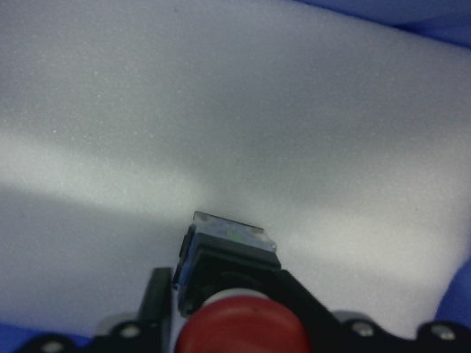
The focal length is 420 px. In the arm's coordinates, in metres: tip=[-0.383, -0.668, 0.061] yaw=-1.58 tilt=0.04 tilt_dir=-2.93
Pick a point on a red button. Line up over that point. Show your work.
Red button: at (235, 325)
Going straight down, the gripper lands at: (217, 257)
Offset right in the picture: about 0.000 m
Offset up in the picture: about 0.014 m (measured parallel to the ground, though from here the point appears below the landing spot)
Picture right, in the arm's axes = (cos(yaw), sin(yaw)) = (cos(-1.58), sin(-1.58)) = (-0.009, -1.000)
Picture up, in the arm's axes = (-sin(yaw), cos(yaw)) = (1.000, -0.009)
Move = offset right * picture right + offset up * picture up = 0.000 * (-0.009, -1.000) + 0.014 * (1.000, -0.009) = (0.014, 0.000) m
Goal = tip + move = (-0.383, -0.668) + (0.014, 0.000) = (-0.369, -0.668) m
Distance to move = sqrt(0.014^2 + 0.000^2) = 0.014 m
Already lined up (within 0.02 m)? 0.014 < 0.02, so yes
